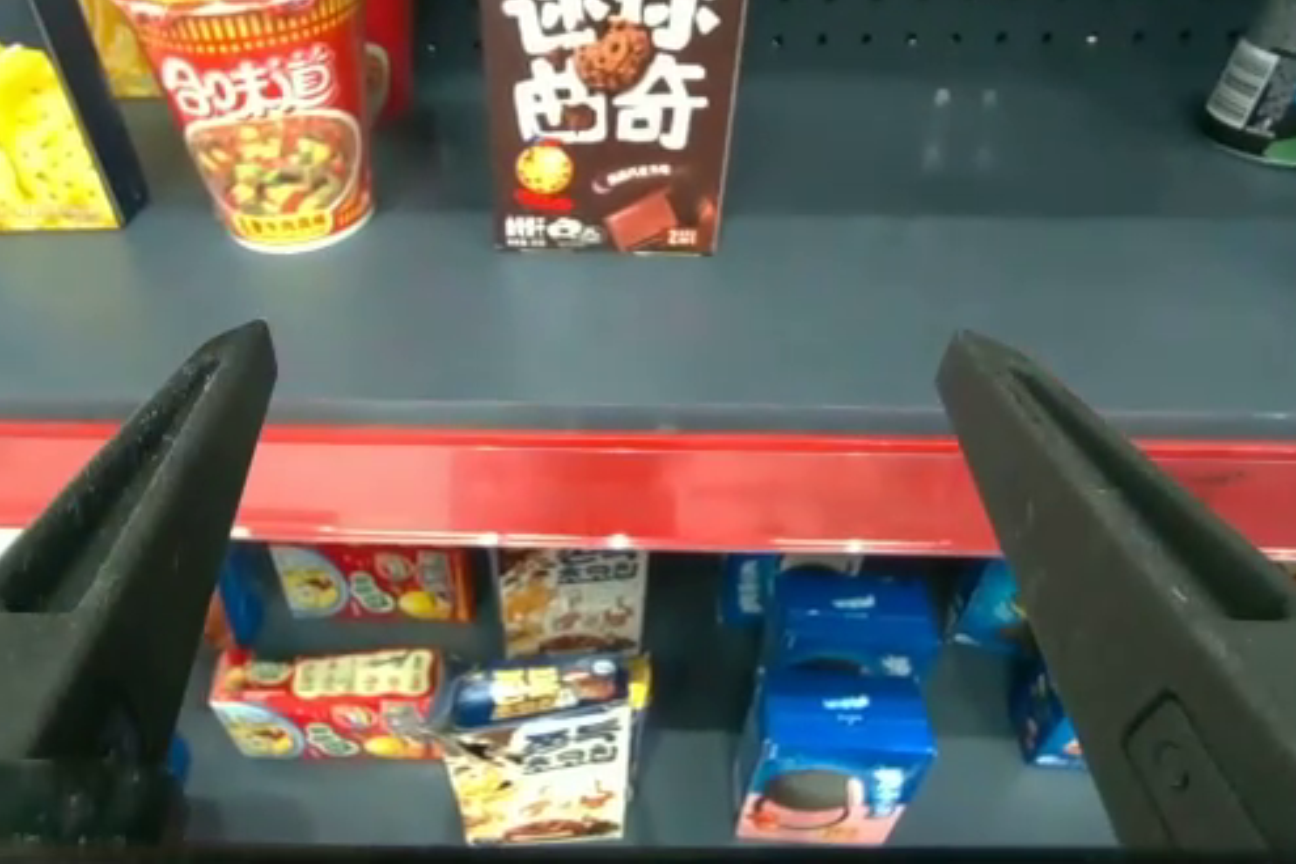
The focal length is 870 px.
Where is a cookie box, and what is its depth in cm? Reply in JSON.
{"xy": [608, 82], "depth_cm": 30.6}
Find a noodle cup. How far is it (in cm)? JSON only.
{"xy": [268, 82], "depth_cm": 31.3}
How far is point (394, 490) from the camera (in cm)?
29.7
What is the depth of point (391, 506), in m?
0.299
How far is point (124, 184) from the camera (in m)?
0.384
